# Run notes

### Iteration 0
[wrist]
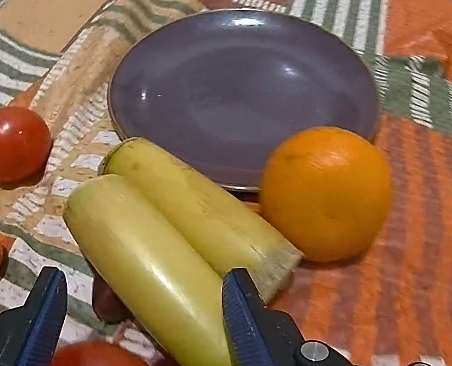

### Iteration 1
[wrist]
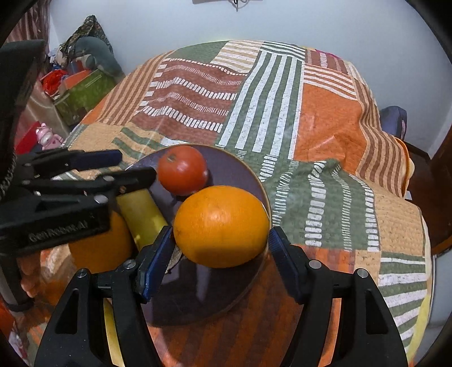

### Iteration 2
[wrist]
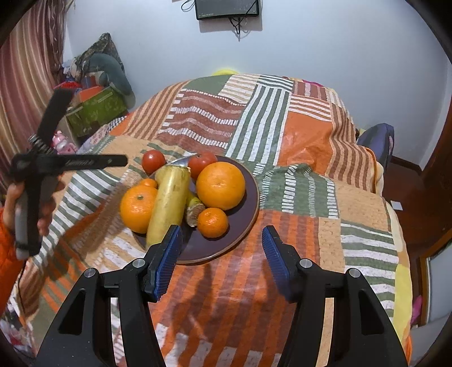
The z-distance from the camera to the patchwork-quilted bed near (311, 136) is 315 millimetres.
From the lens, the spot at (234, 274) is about 174 millimetres away.
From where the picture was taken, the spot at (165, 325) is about 133 millimetres away.
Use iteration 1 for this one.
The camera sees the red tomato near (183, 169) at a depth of 150 millimetres.
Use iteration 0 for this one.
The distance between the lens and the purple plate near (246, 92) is 270 millimetres.
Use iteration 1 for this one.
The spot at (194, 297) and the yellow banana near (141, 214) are 82 millimetres apart.
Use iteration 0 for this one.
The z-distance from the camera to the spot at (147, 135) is 235 millimetres.
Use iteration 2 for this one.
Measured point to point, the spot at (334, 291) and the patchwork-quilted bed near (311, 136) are 327 millimetres apart.
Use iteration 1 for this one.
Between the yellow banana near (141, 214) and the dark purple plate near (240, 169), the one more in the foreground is the yellow banana.
